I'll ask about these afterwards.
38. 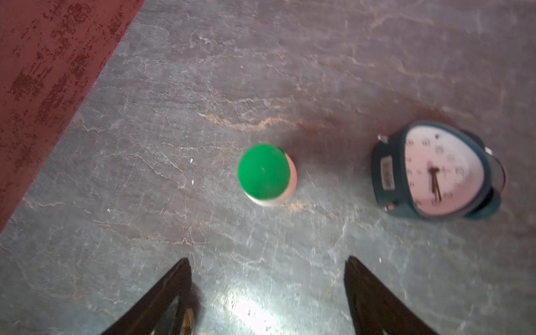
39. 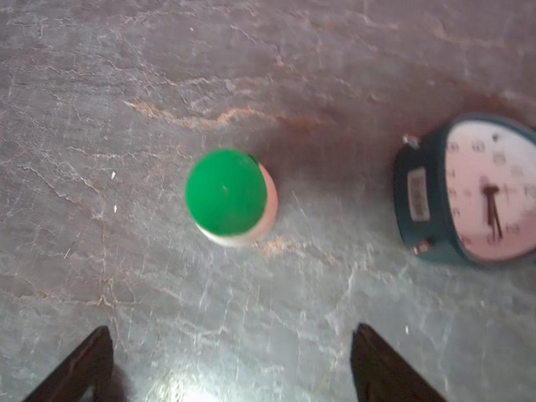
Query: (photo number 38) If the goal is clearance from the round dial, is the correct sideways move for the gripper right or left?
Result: left
